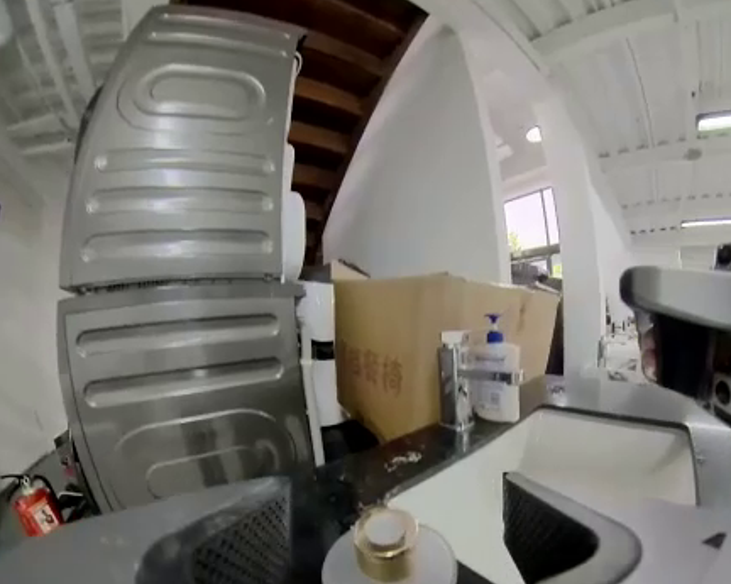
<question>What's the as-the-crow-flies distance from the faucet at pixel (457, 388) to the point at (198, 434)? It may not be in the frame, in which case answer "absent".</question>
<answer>Best guess: 527 mm.</answer>
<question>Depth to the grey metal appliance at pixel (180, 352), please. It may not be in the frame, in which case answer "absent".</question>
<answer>About 450 mm from the camera.</answer>
